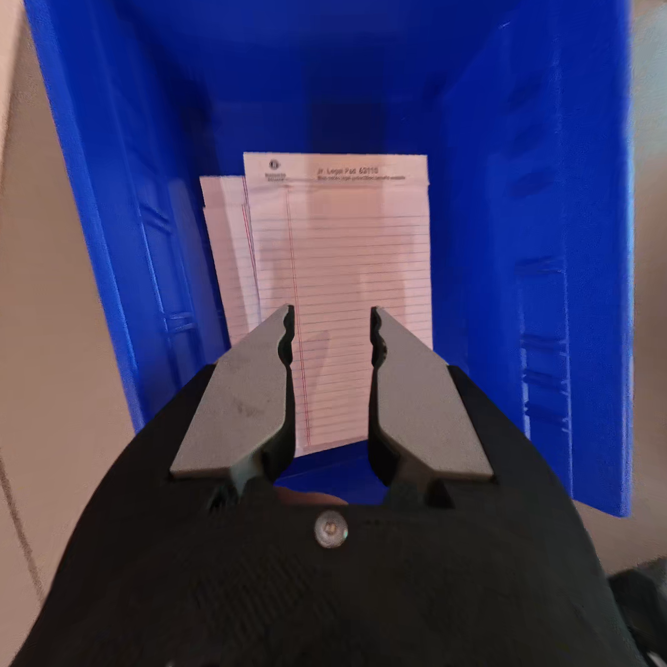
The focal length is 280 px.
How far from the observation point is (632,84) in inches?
9.22

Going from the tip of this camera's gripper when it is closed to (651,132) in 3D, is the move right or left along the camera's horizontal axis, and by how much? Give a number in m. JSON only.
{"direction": "right", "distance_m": 0.276}

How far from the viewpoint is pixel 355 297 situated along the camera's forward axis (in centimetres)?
20.9

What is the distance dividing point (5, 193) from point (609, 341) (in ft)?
1.116

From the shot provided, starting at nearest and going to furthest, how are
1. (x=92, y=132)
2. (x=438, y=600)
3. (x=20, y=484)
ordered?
(x=438, y=600)
(x=92, y=132)
(x=20, y=484)

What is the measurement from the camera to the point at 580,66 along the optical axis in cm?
12.8

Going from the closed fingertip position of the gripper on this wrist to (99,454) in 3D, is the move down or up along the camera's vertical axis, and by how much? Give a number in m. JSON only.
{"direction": "down", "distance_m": 0.096}

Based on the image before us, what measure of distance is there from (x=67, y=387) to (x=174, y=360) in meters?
0.118

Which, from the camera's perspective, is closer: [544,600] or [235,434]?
[544,600]

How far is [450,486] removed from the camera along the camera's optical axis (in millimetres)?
60

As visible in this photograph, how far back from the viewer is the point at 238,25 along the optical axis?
13.5cm

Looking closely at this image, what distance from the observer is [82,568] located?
0.048 meters

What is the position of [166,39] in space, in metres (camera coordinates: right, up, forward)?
(-0.081, 0.142, 0.135)

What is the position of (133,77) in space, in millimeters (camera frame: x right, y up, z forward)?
(-87, 111, 122)

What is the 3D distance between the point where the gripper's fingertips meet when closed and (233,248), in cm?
8.8

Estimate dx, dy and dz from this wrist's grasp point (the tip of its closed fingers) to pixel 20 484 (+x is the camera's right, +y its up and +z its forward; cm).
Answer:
(-20.3, -11.2, 2.9)

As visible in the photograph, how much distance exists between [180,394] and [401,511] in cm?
6.6

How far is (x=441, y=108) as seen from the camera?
0.206 m

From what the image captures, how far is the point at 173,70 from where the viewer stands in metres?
0.152

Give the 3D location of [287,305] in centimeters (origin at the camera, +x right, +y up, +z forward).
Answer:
(-2.2, 1.3, 13.1)

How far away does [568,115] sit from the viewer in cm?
13.6

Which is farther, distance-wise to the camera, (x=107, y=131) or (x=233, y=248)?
(x=233, y=248)

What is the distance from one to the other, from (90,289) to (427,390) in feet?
0.685

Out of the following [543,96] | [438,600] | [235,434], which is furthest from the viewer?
[543,96]

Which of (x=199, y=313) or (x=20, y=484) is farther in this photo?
(x=20, y=484)

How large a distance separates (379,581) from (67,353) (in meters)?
0.223

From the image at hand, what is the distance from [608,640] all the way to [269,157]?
9.12 inches
